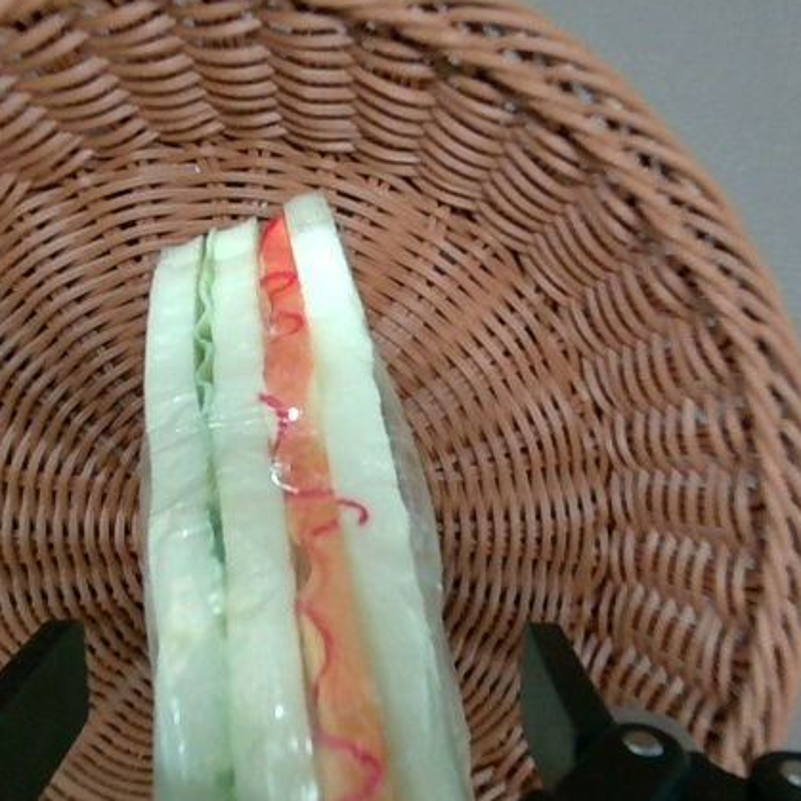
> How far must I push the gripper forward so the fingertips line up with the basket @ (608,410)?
0.059 metres forward.
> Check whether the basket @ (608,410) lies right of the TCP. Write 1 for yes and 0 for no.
1
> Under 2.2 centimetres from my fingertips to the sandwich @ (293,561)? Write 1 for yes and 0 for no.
0
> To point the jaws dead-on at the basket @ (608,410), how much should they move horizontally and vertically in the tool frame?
0.083 metres right; 0.040 metres up.
